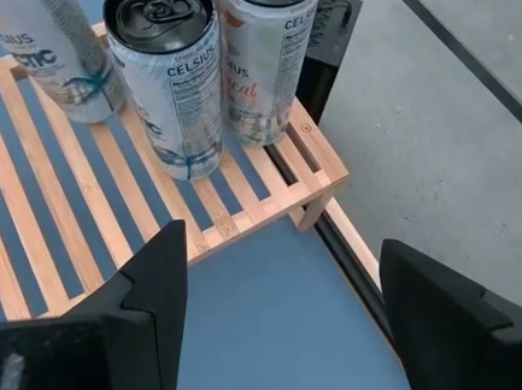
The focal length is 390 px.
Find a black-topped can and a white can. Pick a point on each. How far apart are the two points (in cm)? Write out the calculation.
Black-topped can: at (159, 9), depth ≈ 19.1 cm
White can: at (23, 3), depth ≈ 20.7 cm
Difference across the image ≈ 7.9 cm
Depth difference = 20.7 - 19.1 = 1.6 cm
Straight-line distance = √(difference across the image² + depth difference²) = √(7.9² + 1.6²) = 8.1 cm
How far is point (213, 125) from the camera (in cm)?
26.6
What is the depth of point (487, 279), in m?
1.326
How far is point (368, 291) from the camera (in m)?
0.453
